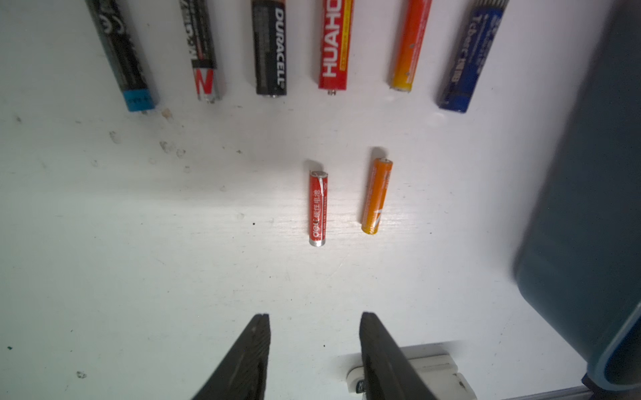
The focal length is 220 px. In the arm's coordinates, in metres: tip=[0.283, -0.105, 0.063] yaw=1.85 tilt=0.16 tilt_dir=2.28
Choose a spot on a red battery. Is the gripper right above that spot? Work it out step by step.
Red battery: pixel (318, 207)
Going straight down, the gripper lands at: (305, 245)
Error right in the image ≈ 0.007 m
Error up in the image ≈ 0.029 m
Image right, in the arm's axes = (cos(yaw), sin(yaw)) = (cos(1.85), sin(1.85)) = (-0.276, 0.961)
Image up, in the arm's axes = (-sin(yaw), cos(yaw)) = (-0.961, -0.276)
Move = error right × image right + error up × image up = 0.007 × (-0.276, 0.961) + 0.029 × (-0.961, -0.276) = (-0.030, -0.001) m
Goal = tip + move = (0.283, -0.105) + (-0.030, -0.001) = (0.253, -0.106) m
Distance to move = √((-0.030)² + (-0.001)²) = 0.030 m
Lined up (within 0.02 m)? 0.030 ≥ 0.02, so no
